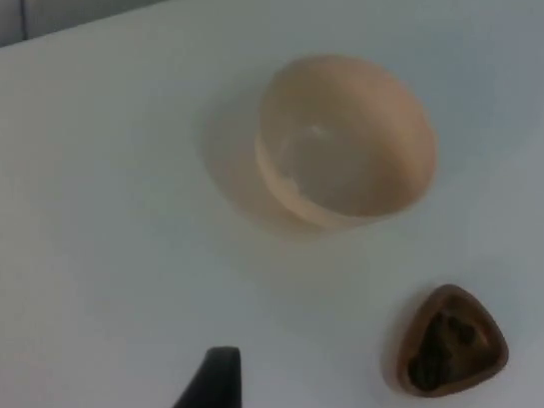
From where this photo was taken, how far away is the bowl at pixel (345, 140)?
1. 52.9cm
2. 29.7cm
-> 1. 52.9cm
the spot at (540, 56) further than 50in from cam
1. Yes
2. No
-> 2. No
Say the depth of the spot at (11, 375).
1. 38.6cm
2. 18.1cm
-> 1. 38.6cm
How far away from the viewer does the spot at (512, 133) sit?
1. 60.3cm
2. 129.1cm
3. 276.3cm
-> 1. 60.3cm
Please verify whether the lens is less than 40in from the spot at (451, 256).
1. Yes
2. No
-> 1. Yes
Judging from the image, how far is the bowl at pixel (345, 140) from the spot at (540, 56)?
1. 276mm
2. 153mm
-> 1. 276mm
